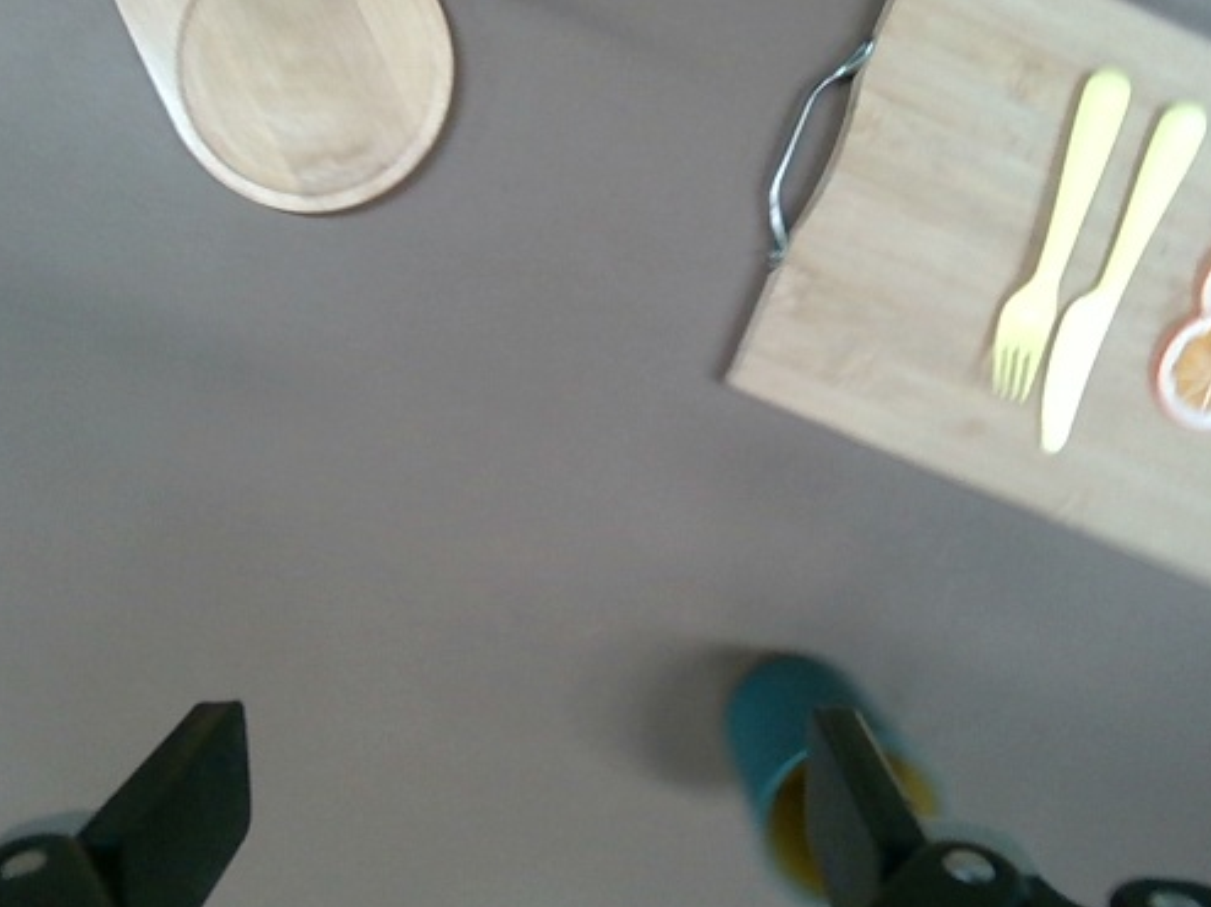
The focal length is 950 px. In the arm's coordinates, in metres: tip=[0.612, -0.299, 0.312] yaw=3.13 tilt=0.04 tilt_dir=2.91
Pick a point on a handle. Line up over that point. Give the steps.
Handle: pixel (1104, 101)
Going straight down, the gripper lands at: (542, 463)
Offset right in the image ≈ 0.270 m
Offset up in the image ≈ 0.170 m
Image right, in the arm's axes = (cos(yaw), sin(yaw)) = (cos(3.13), sin(3.13)) = (-1.000, 0.012)
Image up, in the arm's axes = (-sin(yaw), cos(yaw)) = (-0.012, -1.000)
Move = offset right · image right + offset up · image up = 0.270 · (-1.000, 0.012) + 0.170 · (-0.012, -1.000) = (-0.272, -0.167) m
Target = tip + move = (0.612, -0.299) + (-0.272, -0.167) = (0.340, -0.466) m
Distance to move = √((-0.272)² + (-0.167)²) = 0.319 m
Lined up already (within 0.02 m)? 0.319 ≥ 0.02, so no
